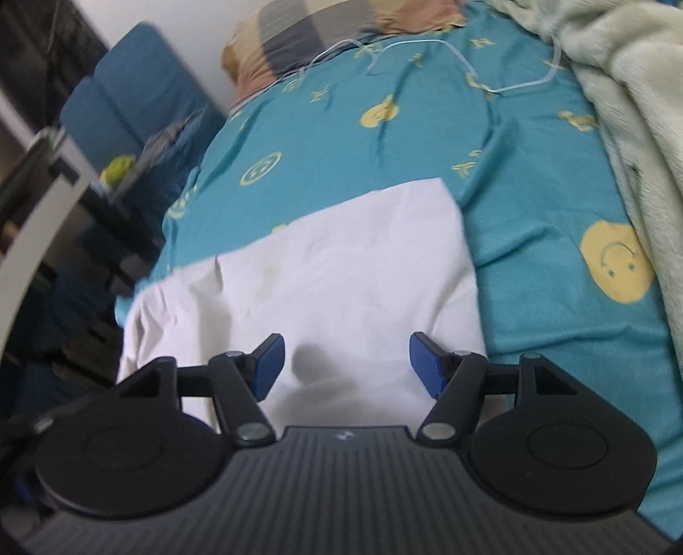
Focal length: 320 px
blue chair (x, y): (123, 111)
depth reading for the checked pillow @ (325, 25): 707 mm
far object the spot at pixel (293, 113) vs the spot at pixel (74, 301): The spot at pixel (74, 301)
